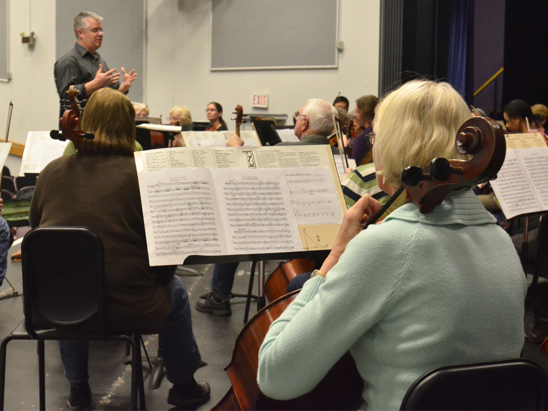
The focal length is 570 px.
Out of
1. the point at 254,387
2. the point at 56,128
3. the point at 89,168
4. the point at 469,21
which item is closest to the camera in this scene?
the point at 254,387

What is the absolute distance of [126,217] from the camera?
1965 millimetres

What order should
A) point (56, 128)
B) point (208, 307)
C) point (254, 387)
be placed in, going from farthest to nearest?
point (56, 128) > point (208, 307) > point (254, 387)

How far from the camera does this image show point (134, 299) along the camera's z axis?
1.94 metres

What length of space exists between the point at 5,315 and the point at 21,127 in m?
5.35

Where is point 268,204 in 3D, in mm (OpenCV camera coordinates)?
(-17, -4, 1938)

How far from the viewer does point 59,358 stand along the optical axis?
284 cm

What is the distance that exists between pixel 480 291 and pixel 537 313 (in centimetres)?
258

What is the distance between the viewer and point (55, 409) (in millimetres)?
2320

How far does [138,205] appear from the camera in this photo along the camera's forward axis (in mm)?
1994

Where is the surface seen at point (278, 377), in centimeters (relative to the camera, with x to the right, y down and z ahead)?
(1, 32, 105)

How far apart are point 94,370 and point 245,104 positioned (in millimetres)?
5944

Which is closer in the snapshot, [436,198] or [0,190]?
[436,198]

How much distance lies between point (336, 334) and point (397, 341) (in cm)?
11

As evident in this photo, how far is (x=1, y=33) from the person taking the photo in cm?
791

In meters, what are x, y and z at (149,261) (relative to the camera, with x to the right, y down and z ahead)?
(-0.41, 0.18, 1.89)

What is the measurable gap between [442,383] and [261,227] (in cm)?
101

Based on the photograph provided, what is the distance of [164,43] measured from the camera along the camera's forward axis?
8662 millimetres

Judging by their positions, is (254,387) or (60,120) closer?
(254,387)

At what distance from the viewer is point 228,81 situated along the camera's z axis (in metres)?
8.34

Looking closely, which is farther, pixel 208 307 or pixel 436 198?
pixel 208 307

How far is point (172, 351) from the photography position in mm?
2290

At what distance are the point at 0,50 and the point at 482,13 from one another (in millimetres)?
6713
